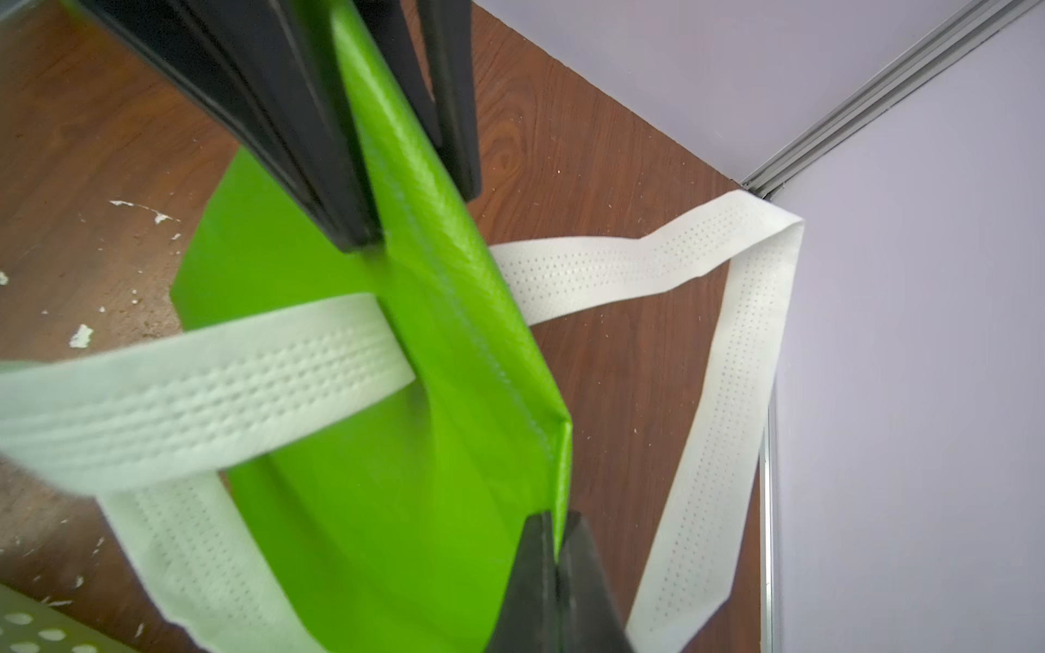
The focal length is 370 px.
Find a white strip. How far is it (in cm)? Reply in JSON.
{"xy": [139, 416], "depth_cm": 6.1}
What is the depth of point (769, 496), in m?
0.407
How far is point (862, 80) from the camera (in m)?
0.462
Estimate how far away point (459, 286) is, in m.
0.075
